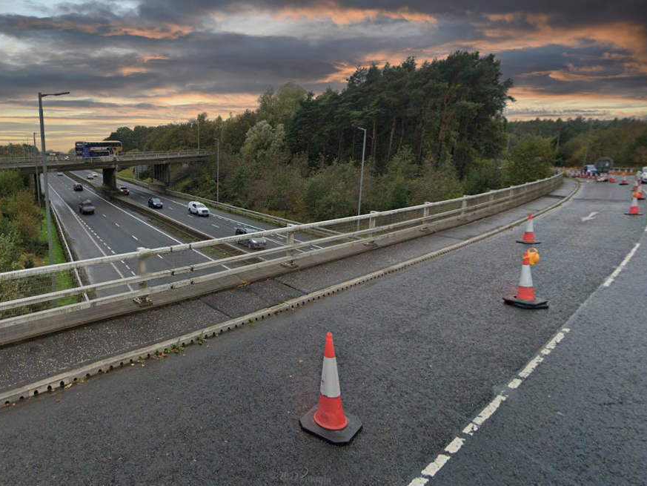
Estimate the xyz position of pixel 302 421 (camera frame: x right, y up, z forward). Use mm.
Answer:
(-197, -1670, 3821)

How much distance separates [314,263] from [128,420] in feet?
18.5

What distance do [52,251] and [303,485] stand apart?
26.3 metres

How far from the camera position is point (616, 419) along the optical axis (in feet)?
13.1

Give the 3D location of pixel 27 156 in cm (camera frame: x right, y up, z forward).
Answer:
(-4149, 1207, 5780)

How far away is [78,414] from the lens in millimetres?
3898

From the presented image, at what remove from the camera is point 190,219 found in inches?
1923

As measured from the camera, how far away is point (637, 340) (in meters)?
5.66

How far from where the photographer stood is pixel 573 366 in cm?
498

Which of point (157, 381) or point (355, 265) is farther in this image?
point (355, 265)

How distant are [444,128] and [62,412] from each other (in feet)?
187

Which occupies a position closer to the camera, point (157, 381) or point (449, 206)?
point (157, 381)

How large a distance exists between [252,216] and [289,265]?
143 ft

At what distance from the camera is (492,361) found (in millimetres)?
5109

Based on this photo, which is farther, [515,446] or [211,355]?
[211,355]

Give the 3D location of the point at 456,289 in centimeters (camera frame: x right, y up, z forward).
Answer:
(256, -90, 781)

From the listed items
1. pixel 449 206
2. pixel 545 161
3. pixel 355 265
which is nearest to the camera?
pixel 355 265

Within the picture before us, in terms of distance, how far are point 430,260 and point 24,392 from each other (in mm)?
8126

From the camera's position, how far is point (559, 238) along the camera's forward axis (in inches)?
488

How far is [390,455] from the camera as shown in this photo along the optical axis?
3.49m

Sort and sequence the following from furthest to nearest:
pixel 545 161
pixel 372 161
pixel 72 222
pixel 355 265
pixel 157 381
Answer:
pixel 372 161, pixel 72 222, pixel 545 161, pixel 355 265, pixel 157 381

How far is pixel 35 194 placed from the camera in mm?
61071

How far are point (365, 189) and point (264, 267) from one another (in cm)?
4399
